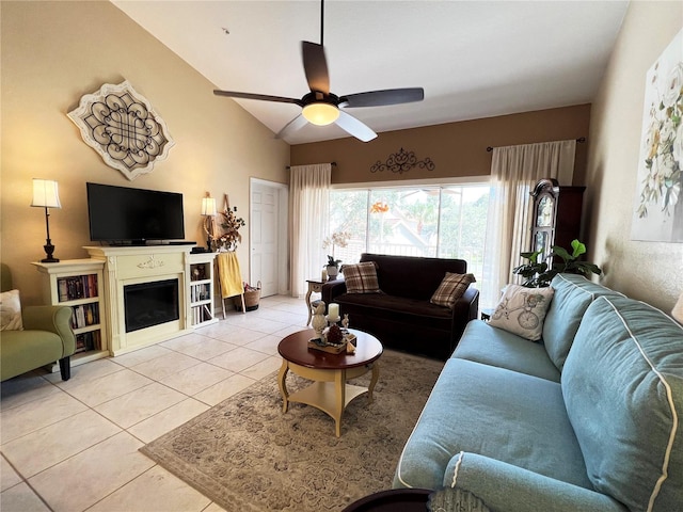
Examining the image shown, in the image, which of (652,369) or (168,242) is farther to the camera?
(168,242)

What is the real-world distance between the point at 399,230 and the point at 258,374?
321 centimetres

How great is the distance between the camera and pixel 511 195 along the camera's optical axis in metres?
4.00

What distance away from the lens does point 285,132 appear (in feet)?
10.0

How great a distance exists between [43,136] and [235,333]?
2718 millimetres

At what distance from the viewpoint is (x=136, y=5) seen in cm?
319

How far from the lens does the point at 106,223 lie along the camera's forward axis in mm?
3141

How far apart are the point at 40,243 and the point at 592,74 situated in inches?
225

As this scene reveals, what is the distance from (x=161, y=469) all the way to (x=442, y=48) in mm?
4004

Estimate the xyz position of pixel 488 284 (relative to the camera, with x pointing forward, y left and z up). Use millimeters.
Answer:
(4250, -2030, -391)

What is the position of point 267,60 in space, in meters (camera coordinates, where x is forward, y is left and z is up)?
(3.58, 0.86, 2.28)

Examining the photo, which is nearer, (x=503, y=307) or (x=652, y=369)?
(x=652, y=369)

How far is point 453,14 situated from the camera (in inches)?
103

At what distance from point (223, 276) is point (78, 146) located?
7.12ft

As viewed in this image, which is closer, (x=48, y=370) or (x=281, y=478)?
(x=281, y=478)

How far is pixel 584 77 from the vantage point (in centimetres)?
322

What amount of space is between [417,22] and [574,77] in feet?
6.09

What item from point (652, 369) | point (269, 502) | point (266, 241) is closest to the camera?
point (652, 369)

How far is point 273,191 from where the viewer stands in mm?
5785

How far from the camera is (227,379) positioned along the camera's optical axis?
2.66 metres

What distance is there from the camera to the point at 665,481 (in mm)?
770

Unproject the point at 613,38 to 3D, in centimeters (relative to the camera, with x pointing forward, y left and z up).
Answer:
(269, -238, 190)

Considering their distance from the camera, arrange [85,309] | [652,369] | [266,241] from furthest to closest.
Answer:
[266,241] > [85,309] > [652,369]
